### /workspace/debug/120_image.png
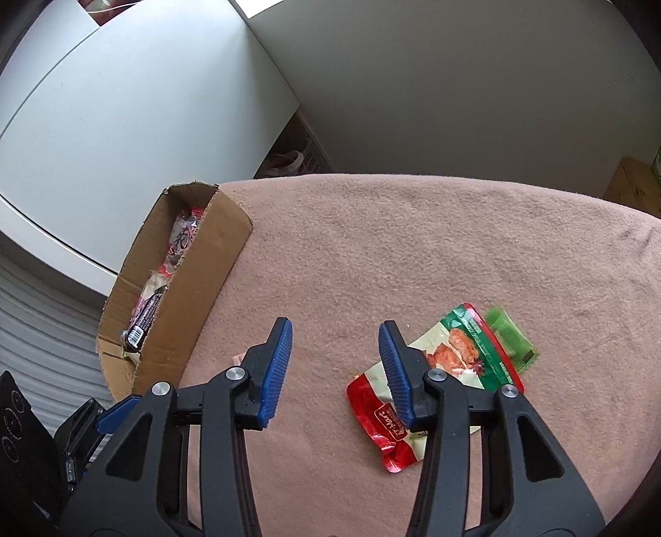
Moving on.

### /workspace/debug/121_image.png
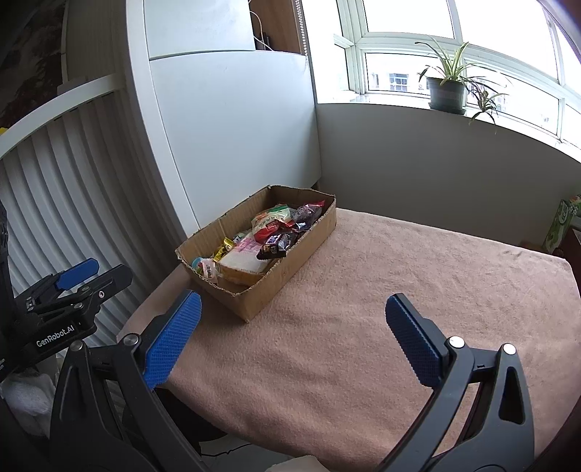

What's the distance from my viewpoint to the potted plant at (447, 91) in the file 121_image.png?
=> 0.501 m
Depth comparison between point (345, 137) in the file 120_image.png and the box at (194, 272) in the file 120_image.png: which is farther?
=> Point (345, 137) in the file 120_image.png
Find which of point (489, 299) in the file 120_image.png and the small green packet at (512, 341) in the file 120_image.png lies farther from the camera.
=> Point (489, 299) in the file 120_image.png
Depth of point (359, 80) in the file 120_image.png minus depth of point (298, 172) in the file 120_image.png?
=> -0.227 m
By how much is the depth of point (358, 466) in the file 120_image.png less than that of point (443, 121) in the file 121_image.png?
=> 0.442 m
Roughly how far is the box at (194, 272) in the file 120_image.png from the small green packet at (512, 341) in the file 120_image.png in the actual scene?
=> 0.256 m
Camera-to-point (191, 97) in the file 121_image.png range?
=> 0.349 m
